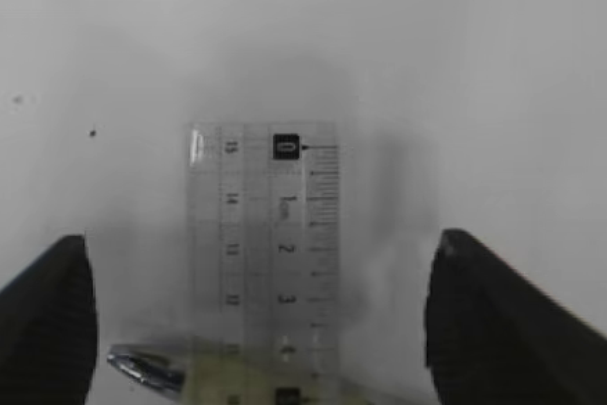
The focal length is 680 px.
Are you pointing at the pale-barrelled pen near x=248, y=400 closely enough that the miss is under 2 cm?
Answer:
Nope.
